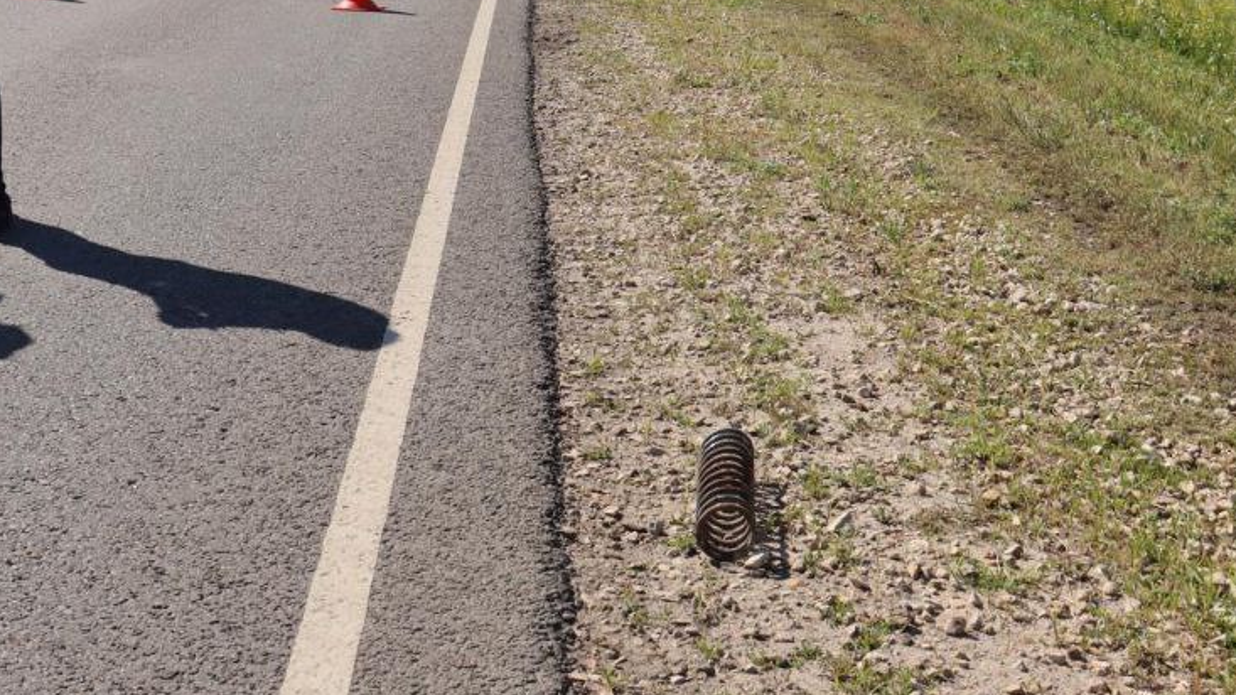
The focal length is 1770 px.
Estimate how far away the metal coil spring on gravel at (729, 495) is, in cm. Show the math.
Edges: (725, 427), (725, 561)
Actual size ≈ 31.0 cm
Size in the image = 561 - 427 = 134 px
Depth = focal length * actual size / size in the image = 1770 * 31.0 / 134 = 409.5 cm
